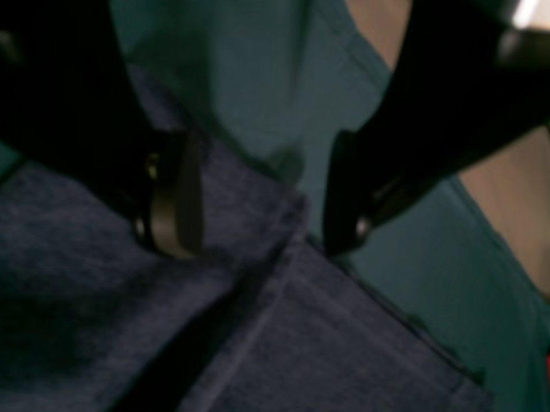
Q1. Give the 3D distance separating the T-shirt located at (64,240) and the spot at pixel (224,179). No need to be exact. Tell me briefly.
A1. approx 73 mm

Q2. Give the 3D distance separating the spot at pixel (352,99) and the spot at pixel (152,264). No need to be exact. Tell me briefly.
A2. approx 192 mm

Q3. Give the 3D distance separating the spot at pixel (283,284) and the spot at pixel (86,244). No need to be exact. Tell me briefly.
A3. approx 96 mm

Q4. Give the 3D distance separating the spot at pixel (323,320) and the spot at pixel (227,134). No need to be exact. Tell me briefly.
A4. approx 130 mm

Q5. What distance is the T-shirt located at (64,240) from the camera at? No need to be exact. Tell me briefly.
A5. Somewhere near 116 mm.

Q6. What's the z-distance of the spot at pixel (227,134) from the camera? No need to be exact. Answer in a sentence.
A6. I'd estimate 167 mm.

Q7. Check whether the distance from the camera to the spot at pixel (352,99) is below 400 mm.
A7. yes

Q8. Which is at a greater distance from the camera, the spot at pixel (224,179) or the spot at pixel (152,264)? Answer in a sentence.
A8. It would be the spot at pixel (224,179).

